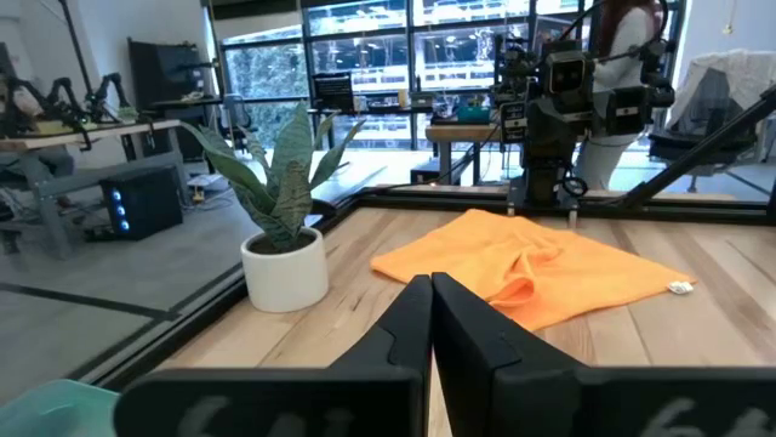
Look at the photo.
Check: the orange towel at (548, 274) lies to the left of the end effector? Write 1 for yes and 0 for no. 0
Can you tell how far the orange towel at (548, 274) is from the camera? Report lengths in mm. 508
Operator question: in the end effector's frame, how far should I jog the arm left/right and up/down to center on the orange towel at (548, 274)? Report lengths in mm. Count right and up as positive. [192, -181]
